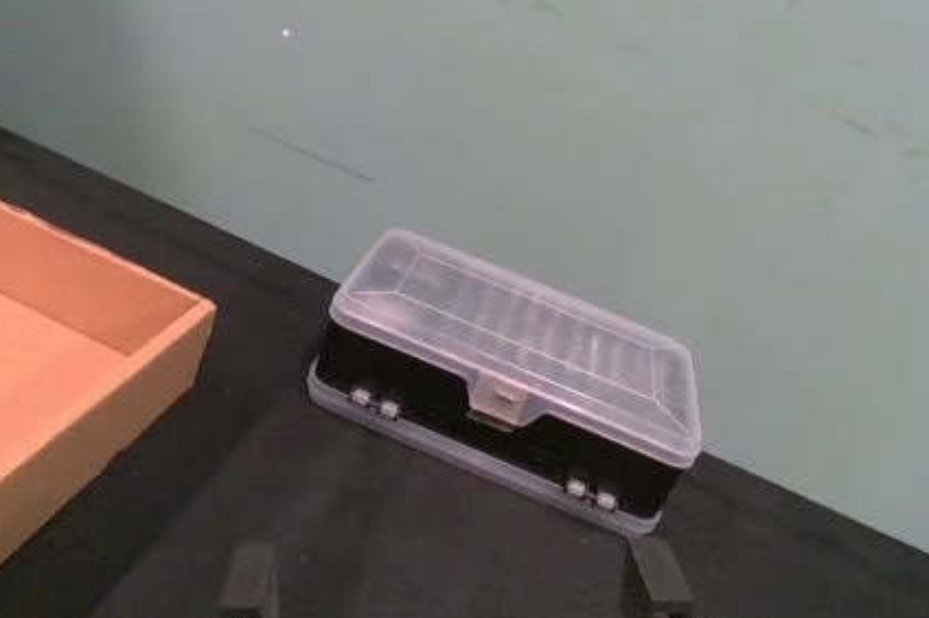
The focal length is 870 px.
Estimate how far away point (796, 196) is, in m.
0.606
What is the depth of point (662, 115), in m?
0.618
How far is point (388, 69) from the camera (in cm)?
67.7
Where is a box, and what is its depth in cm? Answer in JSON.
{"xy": [454, 353], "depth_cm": 33.3}
